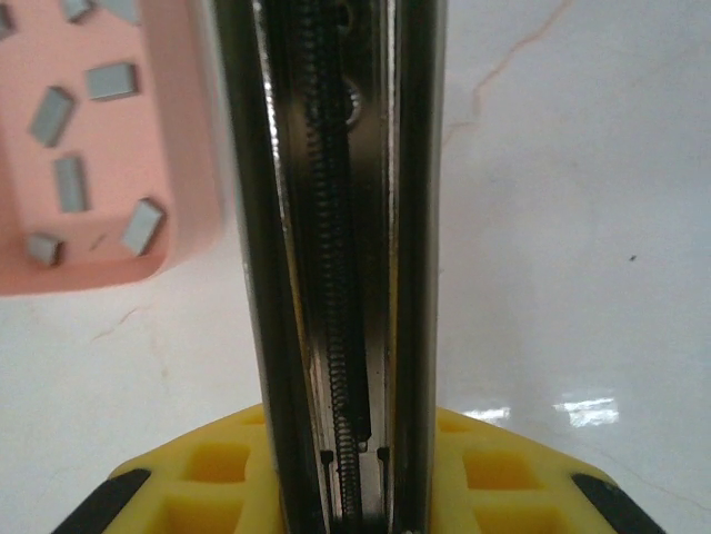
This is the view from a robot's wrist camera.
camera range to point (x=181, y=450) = 0.069 meters
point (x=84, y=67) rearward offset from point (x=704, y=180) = 0.053 meters
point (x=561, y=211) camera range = 0.159 meters
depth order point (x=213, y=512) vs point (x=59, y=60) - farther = point (x=59, y=60)
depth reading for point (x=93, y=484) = 0.243 meters
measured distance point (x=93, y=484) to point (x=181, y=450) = 0.230 meters
